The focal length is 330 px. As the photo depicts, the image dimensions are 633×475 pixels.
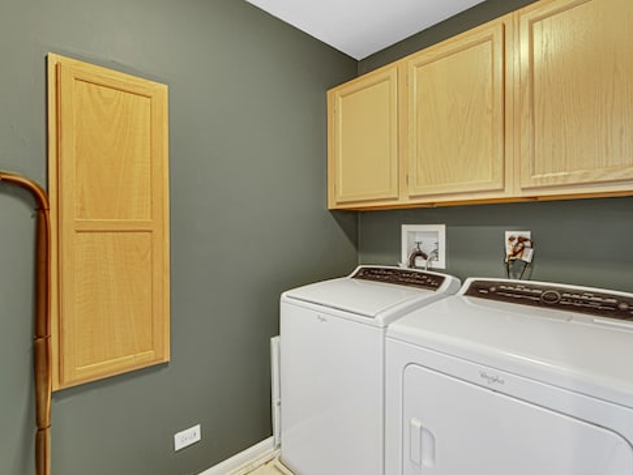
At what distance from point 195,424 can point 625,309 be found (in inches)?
76.7

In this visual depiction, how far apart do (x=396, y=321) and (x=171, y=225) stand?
43.6 inches

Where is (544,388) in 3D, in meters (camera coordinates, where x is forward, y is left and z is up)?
(0.85, -0.63, -0.41)

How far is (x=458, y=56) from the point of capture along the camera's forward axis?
1553 mm

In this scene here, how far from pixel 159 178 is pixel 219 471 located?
1514mm

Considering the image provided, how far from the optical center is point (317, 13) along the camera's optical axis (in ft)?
6.35

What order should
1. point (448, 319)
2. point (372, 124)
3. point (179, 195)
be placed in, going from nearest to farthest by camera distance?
point (448, 319) < point (179, 195) < point (372, 124)

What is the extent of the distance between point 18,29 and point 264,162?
41.1 inches

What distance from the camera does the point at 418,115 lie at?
1722mm

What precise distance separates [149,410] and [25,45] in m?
1.52

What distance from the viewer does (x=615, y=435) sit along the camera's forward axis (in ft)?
2.43

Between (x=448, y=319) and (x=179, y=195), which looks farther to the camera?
(x=179, y=195)

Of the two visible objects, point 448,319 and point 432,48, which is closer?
point 448,319

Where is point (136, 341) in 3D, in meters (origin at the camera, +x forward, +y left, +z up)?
(1.49, 0.77, -0.45)

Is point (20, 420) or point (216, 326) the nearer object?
point (20, 420)

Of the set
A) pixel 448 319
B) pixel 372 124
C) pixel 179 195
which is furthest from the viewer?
pixel 372 124

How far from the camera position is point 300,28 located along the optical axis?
209 centimetres

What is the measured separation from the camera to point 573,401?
2.61 feet

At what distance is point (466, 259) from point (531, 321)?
732 millimetres

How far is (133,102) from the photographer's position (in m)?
1.48

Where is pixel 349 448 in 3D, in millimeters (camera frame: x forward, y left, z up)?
(1405, -149, -916)

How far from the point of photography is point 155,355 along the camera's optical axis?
1.54 meters

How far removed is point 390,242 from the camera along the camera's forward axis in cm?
226
